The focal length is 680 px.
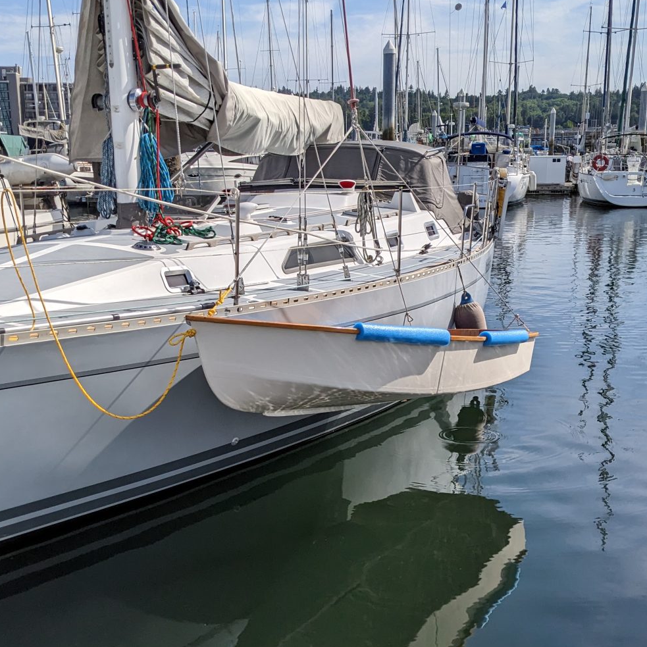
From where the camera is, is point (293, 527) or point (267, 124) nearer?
point (293, 527)

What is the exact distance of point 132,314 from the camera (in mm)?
4305

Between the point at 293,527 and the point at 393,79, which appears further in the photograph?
the point at 393,79

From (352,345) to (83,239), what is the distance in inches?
99.6

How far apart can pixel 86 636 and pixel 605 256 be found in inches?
586

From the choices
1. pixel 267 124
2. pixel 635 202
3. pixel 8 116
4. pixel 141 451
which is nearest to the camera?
pixel 141 451

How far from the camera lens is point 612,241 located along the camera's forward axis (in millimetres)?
18517

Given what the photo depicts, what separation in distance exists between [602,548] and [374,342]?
2.02m

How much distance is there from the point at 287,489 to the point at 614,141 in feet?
131

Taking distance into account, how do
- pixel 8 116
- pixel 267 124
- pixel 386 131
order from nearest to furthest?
pixel 267 124 < pixel 386 131 < pixel 8 116

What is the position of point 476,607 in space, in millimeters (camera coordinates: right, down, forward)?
(918, 1699, 4089)

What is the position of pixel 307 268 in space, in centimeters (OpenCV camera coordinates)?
(-14, -45, 568)

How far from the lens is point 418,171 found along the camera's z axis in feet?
25.8

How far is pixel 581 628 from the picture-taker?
12.5ft

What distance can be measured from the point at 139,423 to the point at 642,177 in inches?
1067

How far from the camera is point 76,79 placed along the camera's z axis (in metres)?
6.11

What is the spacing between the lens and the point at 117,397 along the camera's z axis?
4.36m

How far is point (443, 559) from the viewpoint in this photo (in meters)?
4.57

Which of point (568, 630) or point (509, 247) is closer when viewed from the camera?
point (568, 630)

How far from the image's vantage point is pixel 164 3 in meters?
5.61

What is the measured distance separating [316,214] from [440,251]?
66.4 inches

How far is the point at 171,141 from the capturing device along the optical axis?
21.1ft

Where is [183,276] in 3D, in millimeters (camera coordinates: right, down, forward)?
(-1043, -349, 5101)
